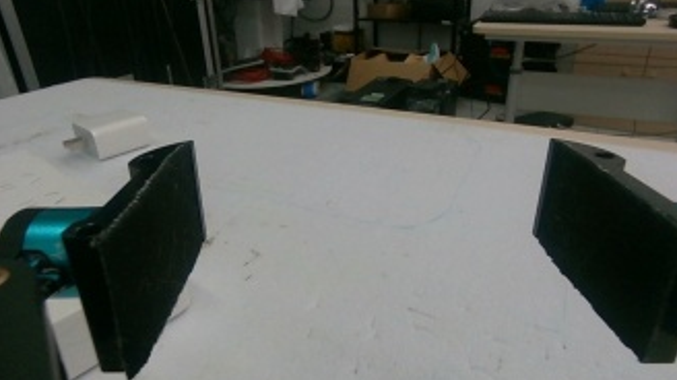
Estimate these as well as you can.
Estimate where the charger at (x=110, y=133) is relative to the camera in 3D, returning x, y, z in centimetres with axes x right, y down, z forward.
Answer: (-19.0, -4.9, 37.9)
